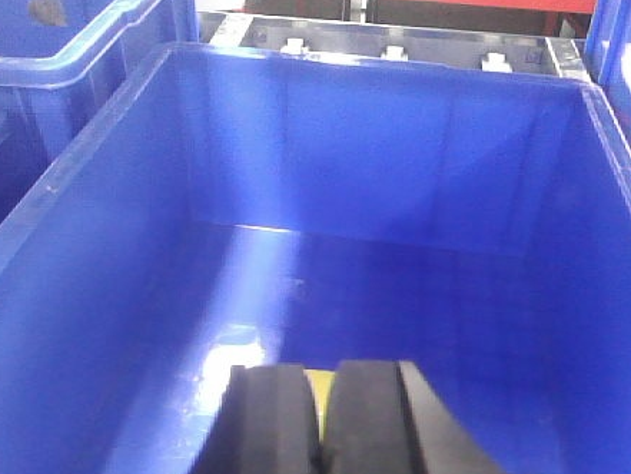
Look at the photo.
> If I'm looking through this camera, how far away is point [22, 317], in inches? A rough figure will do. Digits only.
14
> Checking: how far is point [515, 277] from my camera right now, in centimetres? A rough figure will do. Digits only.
60
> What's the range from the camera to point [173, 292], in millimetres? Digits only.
563
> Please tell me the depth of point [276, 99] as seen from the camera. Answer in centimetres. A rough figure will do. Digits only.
57
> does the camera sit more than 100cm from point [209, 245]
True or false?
false
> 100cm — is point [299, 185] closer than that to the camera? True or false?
true
